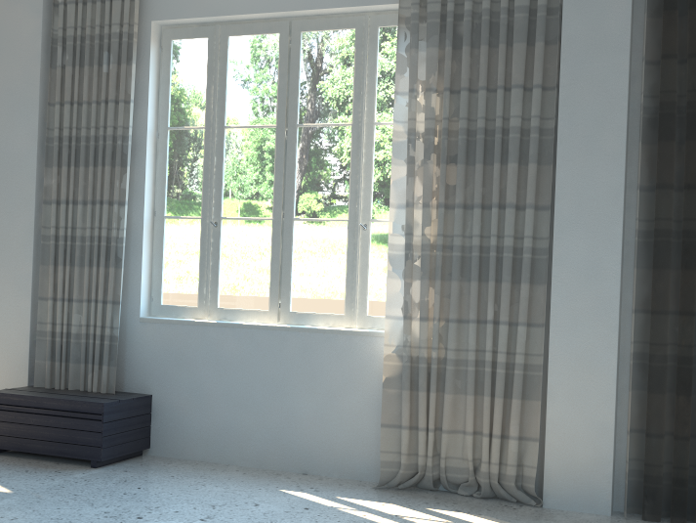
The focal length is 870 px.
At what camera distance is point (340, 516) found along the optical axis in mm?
4457

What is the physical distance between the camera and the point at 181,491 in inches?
193

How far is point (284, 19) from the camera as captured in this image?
5.73 metres

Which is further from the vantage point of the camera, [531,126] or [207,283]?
[207,283]

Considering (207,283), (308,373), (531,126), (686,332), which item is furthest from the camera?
(207,283)

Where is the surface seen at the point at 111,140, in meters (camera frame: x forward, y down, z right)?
(5.95, -0.81, -1.58)

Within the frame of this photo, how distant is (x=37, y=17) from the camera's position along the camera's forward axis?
6.20 metres

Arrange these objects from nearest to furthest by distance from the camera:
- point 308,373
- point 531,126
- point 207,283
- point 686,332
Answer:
1. point 686,332
2. point 531,126
3. point 308,373
4. point 207,283

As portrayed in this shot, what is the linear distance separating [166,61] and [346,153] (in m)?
1.50

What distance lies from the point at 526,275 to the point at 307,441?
1746 millimetres

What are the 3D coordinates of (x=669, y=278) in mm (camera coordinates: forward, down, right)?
(4514, 87, 1710)

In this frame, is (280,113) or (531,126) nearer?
(531,126)

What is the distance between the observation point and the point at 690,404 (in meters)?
4.45

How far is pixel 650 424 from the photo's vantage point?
4.52m

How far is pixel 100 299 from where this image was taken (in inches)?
233

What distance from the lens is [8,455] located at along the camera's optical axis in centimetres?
576

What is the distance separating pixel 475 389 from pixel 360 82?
80.6 inches

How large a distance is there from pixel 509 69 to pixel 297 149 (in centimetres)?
147

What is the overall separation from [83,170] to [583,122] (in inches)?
132

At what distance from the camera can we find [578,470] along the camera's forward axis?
15.3 ft

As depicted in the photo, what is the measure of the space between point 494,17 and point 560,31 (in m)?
0.41

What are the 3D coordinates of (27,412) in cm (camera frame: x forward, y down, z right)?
(564, 96, -204)

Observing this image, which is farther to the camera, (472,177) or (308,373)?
(308,373)
